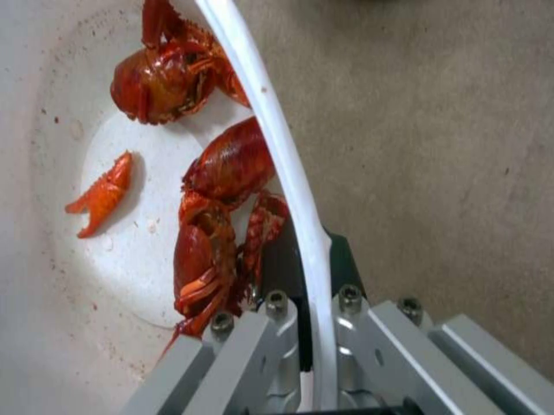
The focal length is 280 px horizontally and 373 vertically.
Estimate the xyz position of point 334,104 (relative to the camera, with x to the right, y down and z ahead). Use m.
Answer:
(0.153, -0.210, 0.752)

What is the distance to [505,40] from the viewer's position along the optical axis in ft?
2.009

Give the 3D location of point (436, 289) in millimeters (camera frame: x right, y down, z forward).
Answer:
(396, 150, 698)

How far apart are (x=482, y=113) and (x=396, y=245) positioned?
0.979 ft

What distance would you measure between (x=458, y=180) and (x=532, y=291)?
241mm

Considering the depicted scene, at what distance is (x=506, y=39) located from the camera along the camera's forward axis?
24.08 inches

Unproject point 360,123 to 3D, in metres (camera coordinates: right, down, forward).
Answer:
(0.218, -0.168, 0.732)

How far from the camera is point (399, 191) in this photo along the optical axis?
27.98 inches

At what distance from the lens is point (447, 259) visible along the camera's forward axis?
0.682 metres

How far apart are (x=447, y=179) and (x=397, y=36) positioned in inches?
11.38

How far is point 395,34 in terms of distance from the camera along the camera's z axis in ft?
2.256

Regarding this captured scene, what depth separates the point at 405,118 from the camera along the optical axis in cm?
69.7

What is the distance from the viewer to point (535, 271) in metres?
0.627

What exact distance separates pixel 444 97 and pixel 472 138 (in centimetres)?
9.7

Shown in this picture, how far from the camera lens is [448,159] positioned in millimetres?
671

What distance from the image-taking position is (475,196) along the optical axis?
65.6 centimetres

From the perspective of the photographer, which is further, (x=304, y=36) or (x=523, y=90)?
(x=304, y=36)

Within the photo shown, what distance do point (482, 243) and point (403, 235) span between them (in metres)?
0.170

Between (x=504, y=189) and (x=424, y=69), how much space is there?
276 mm
